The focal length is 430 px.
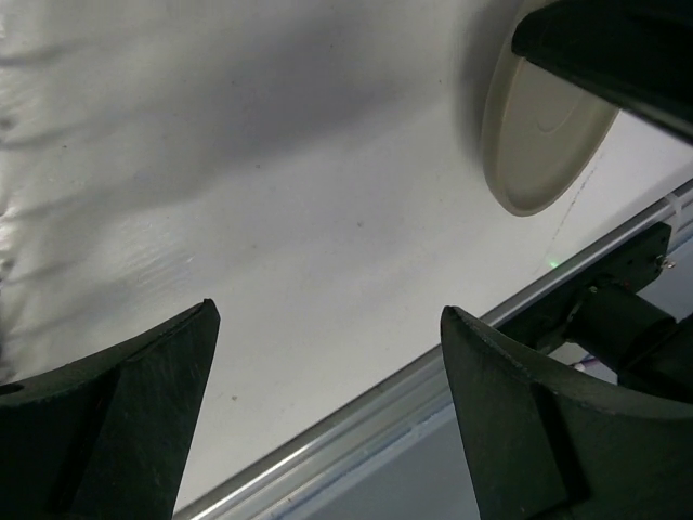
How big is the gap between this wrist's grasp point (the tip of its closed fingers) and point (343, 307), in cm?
11.8

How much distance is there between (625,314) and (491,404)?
0.302 metres

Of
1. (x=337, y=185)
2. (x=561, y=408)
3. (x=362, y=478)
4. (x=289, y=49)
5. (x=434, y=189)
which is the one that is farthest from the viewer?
(x=362, y=478)

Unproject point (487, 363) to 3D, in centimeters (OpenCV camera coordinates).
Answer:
(3.4, 2.4, 10.0)

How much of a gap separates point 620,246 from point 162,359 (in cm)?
38.7

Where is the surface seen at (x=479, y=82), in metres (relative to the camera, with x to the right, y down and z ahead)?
(0.072, -0.096, 0.225)

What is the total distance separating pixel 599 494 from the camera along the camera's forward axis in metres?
0.060

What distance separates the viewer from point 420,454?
1.329 feet

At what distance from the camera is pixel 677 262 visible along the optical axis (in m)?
0.433

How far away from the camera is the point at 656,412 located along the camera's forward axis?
57mm

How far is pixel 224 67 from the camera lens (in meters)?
0.169

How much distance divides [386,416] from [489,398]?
0.869 feet

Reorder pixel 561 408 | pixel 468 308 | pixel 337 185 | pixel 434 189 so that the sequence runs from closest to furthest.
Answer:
pixel 561 408 < pixel 337 185 < pixel 434 189 < pixel 468 308

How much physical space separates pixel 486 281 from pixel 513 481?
0.243 meters

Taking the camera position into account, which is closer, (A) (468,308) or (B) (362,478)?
(A) (468,308)

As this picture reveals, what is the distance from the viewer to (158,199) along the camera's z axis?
185 mm

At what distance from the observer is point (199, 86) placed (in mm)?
169

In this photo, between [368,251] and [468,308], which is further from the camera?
[468,308]

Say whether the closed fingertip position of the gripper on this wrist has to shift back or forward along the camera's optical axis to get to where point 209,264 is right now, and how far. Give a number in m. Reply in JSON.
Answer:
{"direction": "forward", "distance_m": 0.062}

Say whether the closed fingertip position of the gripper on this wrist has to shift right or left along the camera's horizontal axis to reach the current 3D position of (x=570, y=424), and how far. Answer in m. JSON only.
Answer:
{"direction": "right", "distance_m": 0.040}

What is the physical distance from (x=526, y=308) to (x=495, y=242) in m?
0.086

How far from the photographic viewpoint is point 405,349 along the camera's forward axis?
31.6cm

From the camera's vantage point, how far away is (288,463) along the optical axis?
0.325 metres

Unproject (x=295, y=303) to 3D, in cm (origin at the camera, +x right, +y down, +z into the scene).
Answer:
(-2.9, 2.4, 24.8)

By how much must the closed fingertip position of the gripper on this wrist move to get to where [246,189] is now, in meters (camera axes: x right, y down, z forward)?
(-0.040, -0.052, 0.050)

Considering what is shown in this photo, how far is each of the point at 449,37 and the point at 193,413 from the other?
199 mm
